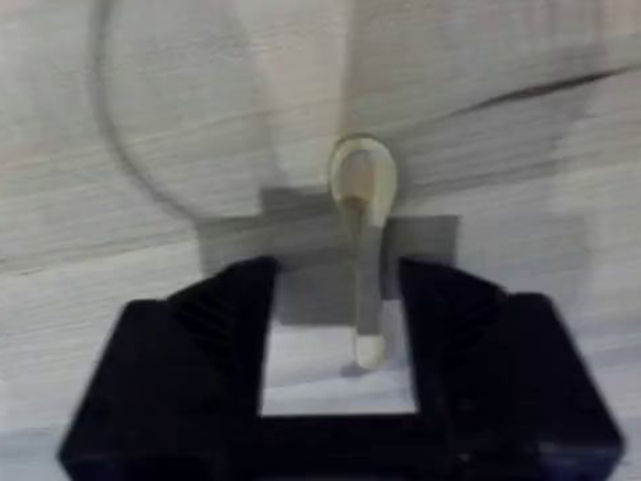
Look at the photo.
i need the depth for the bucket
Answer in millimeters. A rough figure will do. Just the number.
not visible
Point to a spoon, then give the depth in millimeters.
column 362, row 229, 195 mm
